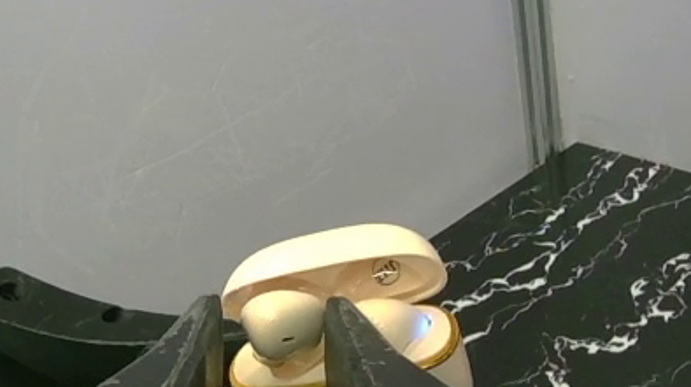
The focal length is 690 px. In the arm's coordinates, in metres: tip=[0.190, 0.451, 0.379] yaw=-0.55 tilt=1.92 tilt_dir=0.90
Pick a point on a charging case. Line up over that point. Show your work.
Charging case: at (358, 263)
Going straight down, the gripper lands at: (274, 327)
Offset right in the image ≈ 0.021 m
Offset up in the image ≈ 0.006 m
Image right, in the arm's axes = (cos(yaw), sin(yaw)) = (cos(-0.55), sin(-0.55)) = (0.853, -0.523)
Image up, in the arm's axes = (-sin(yaw), cos(yaw)) = (0.523, 0.853)
Move = offset right × image right + offset up × image up = 0.021 × (0.853, -0.523) + 0.006 × (0.523, 0.853) = (0.021, -0.006) m
Target = tip + move = (0.190, 0.451) + (0.021, -0.006) = (0.211, 0.445) m
Length of the move = √(0.021² + (-0.006)²) = 0.022 m
Already lined up (within 0.02 m)? 0.022 ≥ 0.02, so no
